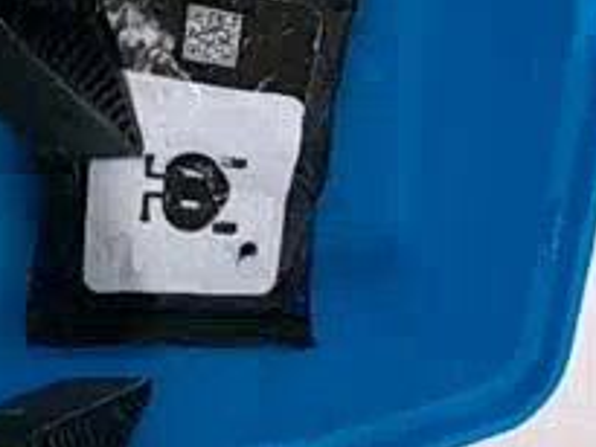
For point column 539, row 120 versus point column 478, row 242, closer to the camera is point column 539, row 120.
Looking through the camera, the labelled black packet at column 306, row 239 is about 0.210 metres away.
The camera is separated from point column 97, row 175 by 0.187 metres.
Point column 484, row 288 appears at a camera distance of 0.209 metres.
